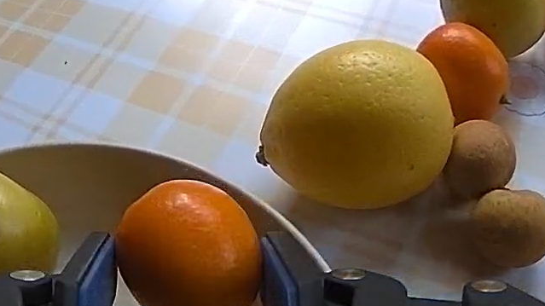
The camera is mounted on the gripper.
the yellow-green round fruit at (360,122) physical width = 5.9 cm
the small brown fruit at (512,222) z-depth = 17.6 cm
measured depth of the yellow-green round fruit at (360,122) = 18.2 cm
